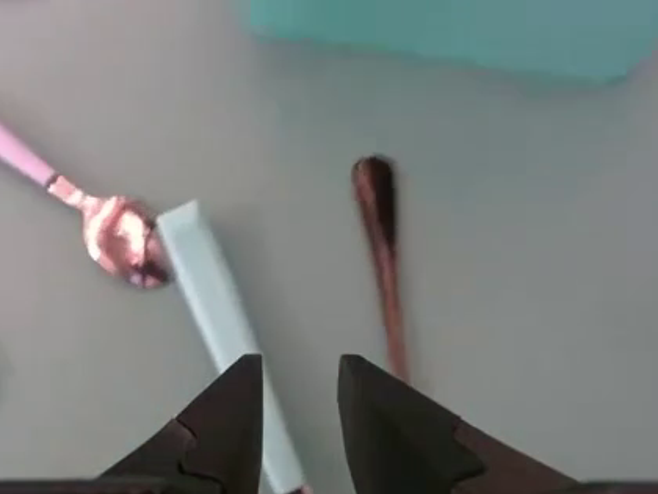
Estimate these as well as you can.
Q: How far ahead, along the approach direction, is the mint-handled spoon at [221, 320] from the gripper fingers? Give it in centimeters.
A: 6.6
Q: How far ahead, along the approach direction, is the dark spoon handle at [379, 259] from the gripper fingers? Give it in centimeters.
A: 7.9
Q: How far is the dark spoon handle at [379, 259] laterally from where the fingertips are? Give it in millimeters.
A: right by 34
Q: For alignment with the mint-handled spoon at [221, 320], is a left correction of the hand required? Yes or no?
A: Yes
